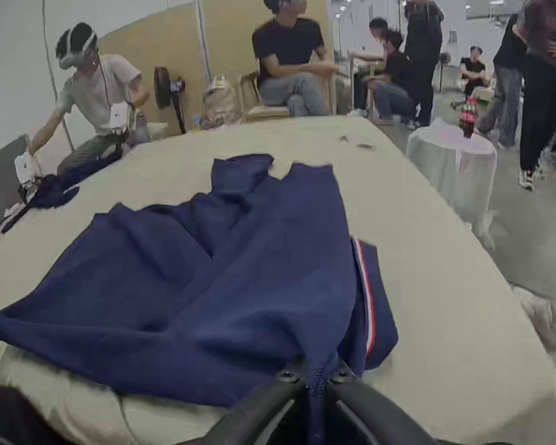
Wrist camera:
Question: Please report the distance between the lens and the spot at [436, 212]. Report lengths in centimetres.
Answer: The spot at [436, 212] sits 39.9 cm from the camera.

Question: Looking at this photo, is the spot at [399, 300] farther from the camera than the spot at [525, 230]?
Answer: nope

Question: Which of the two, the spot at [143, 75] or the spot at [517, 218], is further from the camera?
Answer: Comparing how far the spot at [143, 75] and the spot at [517, 218] are from the camera, the farther is the spot at [143, 75].

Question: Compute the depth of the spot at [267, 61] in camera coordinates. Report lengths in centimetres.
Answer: Looking through the camera, the spot at [267, 61] is about 142.6 cm away.

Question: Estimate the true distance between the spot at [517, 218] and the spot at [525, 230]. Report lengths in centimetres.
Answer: The spot at [525, 230] lies at a distance from the spot at [517, 218] of about 11.7 cm.

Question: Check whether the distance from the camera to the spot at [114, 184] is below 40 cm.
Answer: nope

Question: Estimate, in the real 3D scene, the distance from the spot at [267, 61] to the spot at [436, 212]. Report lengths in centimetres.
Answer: The distance of the spot at [267, 61] from the spot at [436, 212] is about 145.7 cm.

